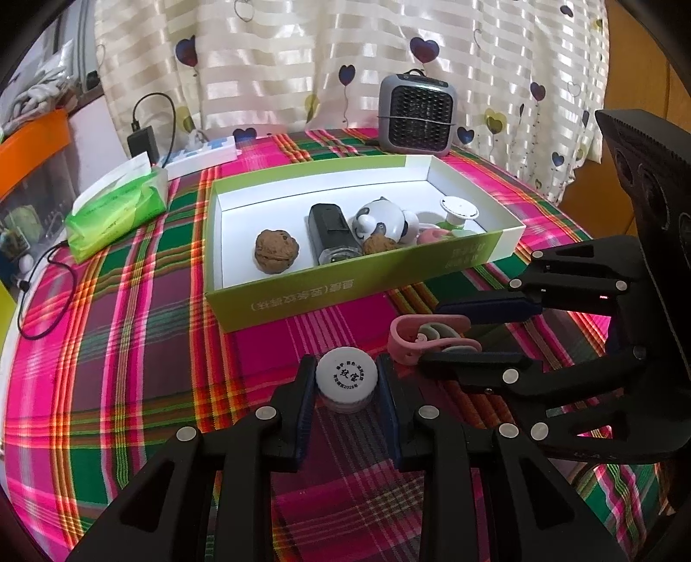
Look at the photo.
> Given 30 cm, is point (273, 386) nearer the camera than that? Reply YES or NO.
YES.
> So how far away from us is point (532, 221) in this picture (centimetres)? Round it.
~26 cm.
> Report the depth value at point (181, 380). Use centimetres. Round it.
~12 cm.
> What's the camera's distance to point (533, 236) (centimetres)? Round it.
~24 cm.
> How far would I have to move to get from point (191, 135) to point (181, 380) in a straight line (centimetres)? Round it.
~39 cm.
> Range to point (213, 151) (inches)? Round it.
~12 in.
